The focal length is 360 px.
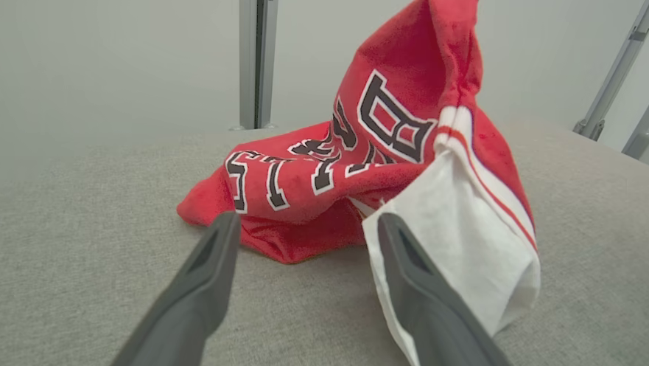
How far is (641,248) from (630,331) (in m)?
0.113

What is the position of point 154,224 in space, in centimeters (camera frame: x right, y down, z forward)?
(-11.4, 2.8, 23.8)

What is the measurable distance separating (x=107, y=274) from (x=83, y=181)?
11.7cm

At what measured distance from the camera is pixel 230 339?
0.572 feet

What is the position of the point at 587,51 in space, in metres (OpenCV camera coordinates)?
(0.714, -0.357, 0.984)

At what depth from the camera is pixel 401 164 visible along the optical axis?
16.4cm

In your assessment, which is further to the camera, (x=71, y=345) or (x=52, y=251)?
(x=52, y=251)

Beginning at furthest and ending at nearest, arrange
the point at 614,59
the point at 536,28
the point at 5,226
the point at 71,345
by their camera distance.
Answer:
the point at 614,59
the point at 536,28
the point at 5,226
the point at 71,345

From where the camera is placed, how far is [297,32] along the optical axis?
2.176 feet

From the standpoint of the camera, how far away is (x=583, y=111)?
3.701ft

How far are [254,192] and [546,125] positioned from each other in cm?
51.7

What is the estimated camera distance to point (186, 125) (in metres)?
0.672

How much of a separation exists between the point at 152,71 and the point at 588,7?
3.340ft

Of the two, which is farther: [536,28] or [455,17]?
[536,28]

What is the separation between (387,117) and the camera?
194 mm

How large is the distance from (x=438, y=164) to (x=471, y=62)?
0.162 ft

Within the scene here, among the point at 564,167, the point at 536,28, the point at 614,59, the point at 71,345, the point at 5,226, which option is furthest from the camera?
the point at 614,59

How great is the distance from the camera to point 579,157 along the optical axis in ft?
1.466

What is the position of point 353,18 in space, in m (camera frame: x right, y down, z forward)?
(0.054, -0.308, 0.689)

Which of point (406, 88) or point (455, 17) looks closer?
point (455, 17)

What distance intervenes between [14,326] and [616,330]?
336 mm

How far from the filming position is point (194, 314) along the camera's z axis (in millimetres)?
74

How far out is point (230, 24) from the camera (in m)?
0.614
